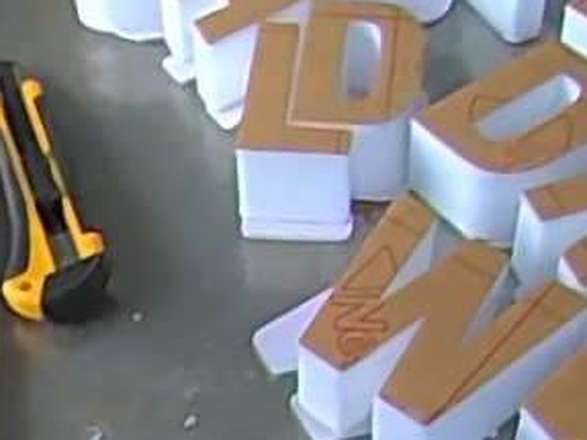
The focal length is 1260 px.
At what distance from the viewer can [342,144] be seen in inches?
20.39

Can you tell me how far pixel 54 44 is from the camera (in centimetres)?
63.1

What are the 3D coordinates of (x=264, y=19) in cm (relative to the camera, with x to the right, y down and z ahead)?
(-1.3, -9.2, 58.1)

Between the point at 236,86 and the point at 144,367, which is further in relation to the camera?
the point at 236,86

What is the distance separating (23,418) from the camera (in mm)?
491

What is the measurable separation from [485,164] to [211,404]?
0.477ft

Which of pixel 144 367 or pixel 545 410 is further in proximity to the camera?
pixel 144 367

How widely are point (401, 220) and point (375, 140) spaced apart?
6.1 cm

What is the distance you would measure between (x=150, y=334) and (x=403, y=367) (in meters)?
0.12

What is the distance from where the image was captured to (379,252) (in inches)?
18.78

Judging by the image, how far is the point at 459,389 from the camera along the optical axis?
0.43 meters

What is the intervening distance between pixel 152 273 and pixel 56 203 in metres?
0.05

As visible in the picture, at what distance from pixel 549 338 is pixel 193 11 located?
9.53 inches

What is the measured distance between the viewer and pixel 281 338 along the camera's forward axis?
502 millimetres

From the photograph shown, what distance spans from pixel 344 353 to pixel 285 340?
0.183ft

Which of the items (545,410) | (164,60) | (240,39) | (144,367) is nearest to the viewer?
(545,410)

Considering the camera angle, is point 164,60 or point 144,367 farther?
point 164,60

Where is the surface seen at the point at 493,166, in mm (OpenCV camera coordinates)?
(80, -21, 511)

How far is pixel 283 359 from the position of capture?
0.49 meters

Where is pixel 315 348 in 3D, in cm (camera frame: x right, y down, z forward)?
(0.8, 4.6, 44.5)

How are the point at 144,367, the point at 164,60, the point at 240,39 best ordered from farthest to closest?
the point at 164,60 → the point at 240,39 → the point at 144,367

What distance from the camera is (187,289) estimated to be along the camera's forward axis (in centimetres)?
52.6

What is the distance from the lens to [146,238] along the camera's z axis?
54.5 cm
